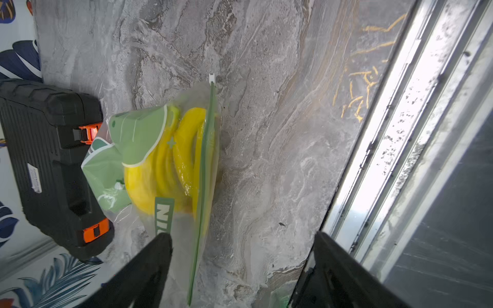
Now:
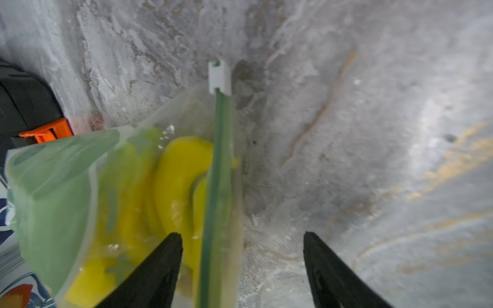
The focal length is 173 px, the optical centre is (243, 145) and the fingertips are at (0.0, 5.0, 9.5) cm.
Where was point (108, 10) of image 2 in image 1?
[161, 59]
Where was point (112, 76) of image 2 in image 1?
[154, 88]
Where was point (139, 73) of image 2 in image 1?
[171, 85]
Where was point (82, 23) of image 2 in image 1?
[143, 64]
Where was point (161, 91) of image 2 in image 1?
[182, 92]
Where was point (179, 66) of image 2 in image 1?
[193, 80]
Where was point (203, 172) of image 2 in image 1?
[202, 122]
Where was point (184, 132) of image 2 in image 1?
[191, 106]
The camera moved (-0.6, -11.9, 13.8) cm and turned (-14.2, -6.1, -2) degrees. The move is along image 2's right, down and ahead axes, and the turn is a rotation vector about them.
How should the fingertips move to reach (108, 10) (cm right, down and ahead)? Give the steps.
In image 1: (161, 59)
Lens distortion: small
Without the rotation = (161, 59) rotated by (14.2, 6.1, 2) degrees = (175, 0)
Parallax in x = 175 - 108 = 67 px
Pixels from centre = 175 - 243 = -68 px
Depth = (focal length · move right - pixels from centre · move ahead) / parallax = (173 · (-0.6) - (-68) · 13.8) / 67 = (-103.8 - (-938.4)) / 67 = 834.6 / 67 = 12.5 cm
Right of the camera ≈ -9.8 cm
Down from the camera ≈ -9.2 cm
From the fingertips = (right, down, depth) - fingertips = (-9.8, -9.2, 12.5) - (0.0, 5.0, 9.5) = (-9.8, -14.2, 3.0) cm
Between the fingers? no
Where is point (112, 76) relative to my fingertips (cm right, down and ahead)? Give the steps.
In image 1: (154, 88)
Lens distortion: small
Without the rotation = (154, 88) rotated by (14.2, 6.1, 2) degrees = (170, 36)
Parallax in x = 170 - 112 = 58 px
Pixels from centre = 170 - 243 = -73 px
Depth = (focal length · move right - pixels from centre · move ahead) / parallax = (173 · (-0.6) - (-73) · 13.8) / 58 = (-103.8 - (-1007.4)) / 58 = 903.6 / 58 = 15.6 cm
Right of the camera ≈ -11.8 cm
Down from the camera ≈ -5.9 cm
From the fingertips = (right, down, depth) - fingertips = (-11.8, -5.9, 15.6) - (0.0, 5.0, 9.5) = (-11.8, -10.9, 6.1) cm
Between the fingers? no
